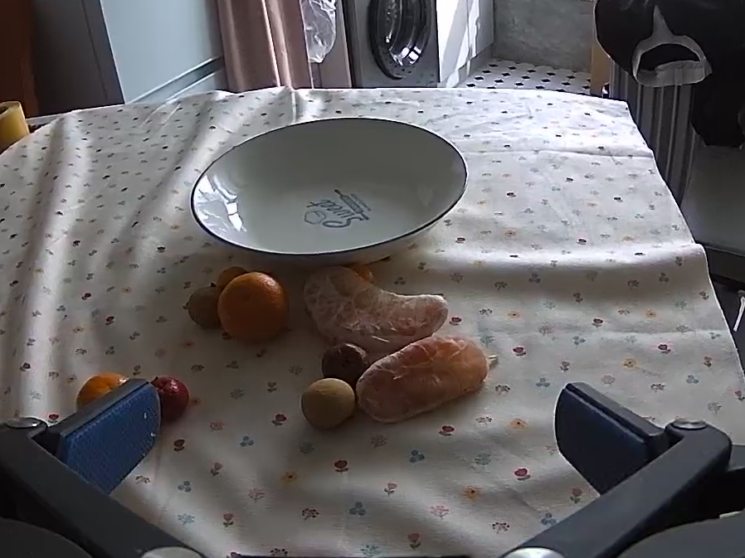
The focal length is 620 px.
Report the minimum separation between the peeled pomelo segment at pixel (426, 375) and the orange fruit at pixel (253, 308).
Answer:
Approx. 0.070m
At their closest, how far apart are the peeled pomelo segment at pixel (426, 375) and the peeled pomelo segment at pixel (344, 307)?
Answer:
Approx. 0.012m
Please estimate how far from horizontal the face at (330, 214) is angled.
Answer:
Approx. 0 degrees
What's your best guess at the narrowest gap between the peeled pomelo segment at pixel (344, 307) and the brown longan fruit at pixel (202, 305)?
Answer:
Approx. 0.057m
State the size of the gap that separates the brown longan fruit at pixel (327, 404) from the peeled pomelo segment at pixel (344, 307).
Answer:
Approx. 0.034m
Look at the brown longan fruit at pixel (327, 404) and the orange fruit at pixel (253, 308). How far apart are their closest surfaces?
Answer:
Approx. 0.058m
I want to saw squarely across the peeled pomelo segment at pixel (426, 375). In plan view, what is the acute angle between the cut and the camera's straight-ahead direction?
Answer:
Approx. 27 degrees
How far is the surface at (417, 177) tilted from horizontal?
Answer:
Approx. 33 degrees
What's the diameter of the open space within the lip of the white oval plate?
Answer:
Approx. 0.195m
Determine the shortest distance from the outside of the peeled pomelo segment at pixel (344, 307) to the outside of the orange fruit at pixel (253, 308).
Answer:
Approx. 0.013m
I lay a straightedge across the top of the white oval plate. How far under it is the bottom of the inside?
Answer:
Approx. 0.033m
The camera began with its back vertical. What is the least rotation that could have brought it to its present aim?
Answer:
Approx. 38 degrees
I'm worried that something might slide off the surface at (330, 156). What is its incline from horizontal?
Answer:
Approx. 35 degrees
